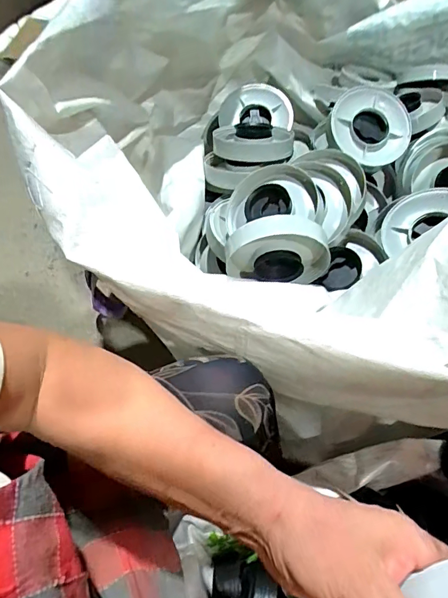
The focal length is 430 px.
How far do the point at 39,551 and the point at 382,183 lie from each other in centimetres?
86.5

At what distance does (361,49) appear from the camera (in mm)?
1112

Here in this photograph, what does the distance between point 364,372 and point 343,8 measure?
3.545 feet

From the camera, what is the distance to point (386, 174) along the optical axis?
0.853 metres

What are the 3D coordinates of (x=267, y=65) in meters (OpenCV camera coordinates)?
(0.102, -0.548, 1.001)

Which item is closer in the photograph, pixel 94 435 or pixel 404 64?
pixel 94 435

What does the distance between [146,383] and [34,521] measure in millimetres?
106

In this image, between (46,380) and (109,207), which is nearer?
(46,380)

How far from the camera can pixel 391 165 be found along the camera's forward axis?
841 millimetres

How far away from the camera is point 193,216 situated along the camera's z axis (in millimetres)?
760

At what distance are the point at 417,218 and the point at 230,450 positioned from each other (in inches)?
22.36

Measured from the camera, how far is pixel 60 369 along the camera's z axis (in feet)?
0.963

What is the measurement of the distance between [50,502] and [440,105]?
0.992 meters

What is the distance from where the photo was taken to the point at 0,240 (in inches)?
48.68

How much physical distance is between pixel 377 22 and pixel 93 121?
88.0cm

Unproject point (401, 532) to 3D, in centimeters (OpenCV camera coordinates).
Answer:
(9.5, 12.5, 22.8)

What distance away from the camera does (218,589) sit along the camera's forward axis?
48.8 cm

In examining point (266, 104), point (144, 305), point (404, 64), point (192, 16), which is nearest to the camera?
point (144, 305)

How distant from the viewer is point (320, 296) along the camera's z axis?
2.118 ft

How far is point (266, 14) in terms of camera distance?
100.3cm

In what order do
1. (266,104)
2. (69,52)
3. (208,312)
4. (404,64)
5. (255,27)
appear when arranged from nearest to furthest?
1. (208,312)
2. (69,52)
3. (266,104)
4. (255,27)
5. (404,64)

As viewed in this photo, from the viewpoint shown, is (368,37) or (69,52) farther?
(368,37)

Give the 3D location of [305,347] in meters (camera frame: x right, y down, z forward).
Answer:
(0.072, 0.043, 0.377)
